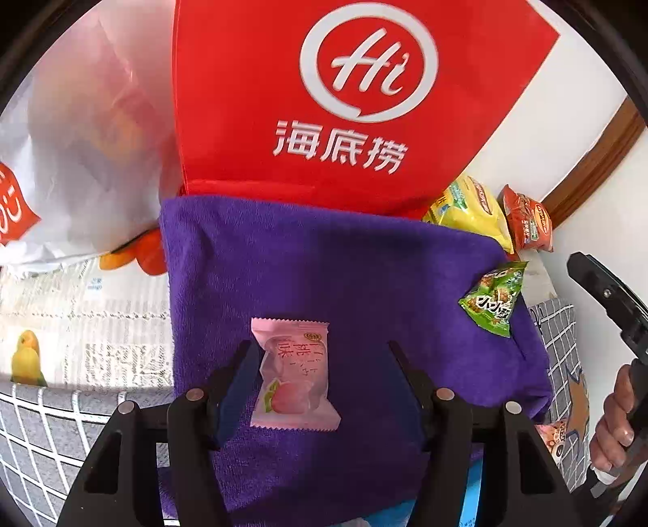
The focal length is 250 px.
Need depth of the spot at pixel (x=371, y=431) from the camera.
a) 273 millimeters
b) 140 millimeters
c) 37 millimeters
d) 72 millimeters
b
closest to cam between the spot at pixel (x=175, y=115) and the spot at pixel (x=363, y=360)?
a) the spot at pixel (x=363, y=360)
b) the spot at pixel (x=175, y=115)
b
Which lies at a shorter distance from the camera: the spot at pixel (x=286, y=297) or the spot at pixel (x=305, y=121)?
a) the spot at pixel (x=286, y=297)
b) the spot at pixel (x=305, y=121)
b
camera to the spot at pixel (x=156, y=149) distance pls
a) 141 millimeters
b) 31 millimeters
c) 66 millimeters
a
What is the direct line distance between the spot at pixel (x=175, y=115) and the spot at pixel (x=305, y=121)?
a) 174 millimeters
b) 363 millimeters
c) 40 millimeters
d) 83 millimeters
d
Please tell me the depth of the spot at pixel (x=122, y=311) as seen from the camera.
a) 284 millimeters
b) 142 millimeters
b
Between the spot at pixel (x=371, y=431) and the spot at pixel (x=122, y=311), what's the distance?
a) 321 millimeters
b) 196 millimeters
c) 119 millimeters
b
